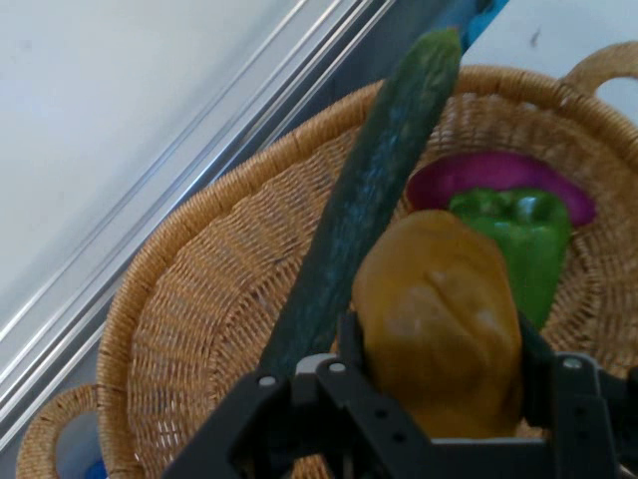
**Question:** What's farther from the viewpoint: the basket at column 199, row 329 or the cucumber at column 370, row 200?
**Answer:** The basket is further away.

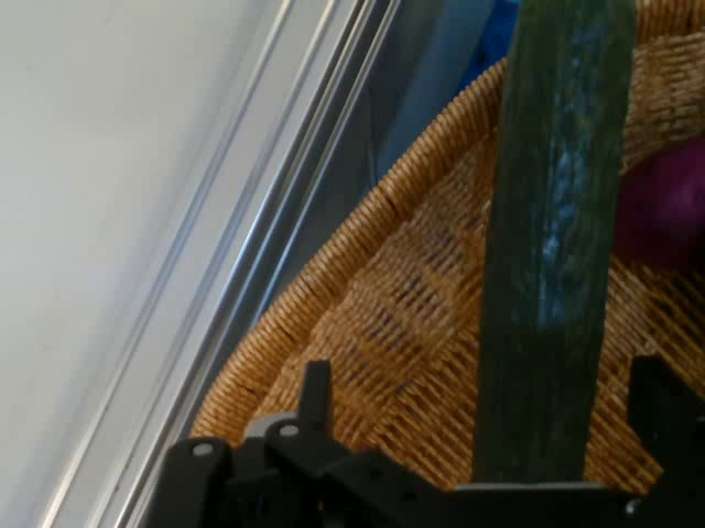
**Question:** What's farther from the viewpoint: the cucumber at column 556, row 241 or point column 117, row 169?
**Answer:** Point column 117, row 169 is further away.

